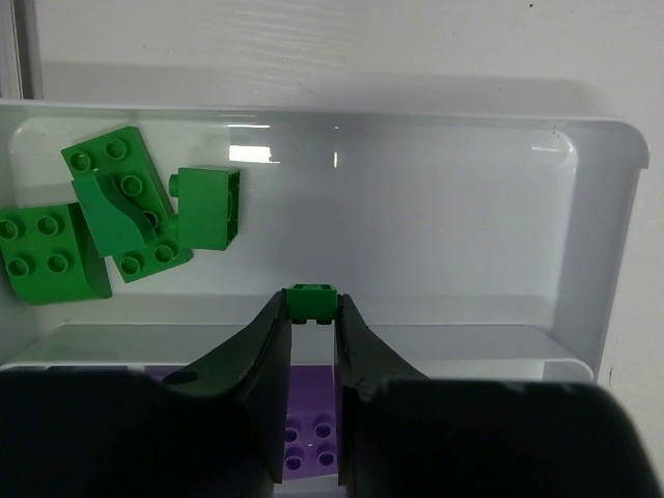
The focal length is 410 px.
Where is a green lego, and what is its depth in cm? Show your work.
Location: (54, 264)
Endpoints: (49, 205), (59, 301)
Size in pixels = √((59 − 49)² + (301 − 205)²) = 97 px
Real size ≈ 4.3 cm
Distance = focal length × real size ÷ size in pixels = 410 × 4.3 ÷ 97 = 18.2 cm
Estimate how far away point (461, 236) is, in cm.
20.0
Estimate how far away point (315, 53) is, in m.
0.177
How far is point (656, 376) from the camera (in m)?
0.229
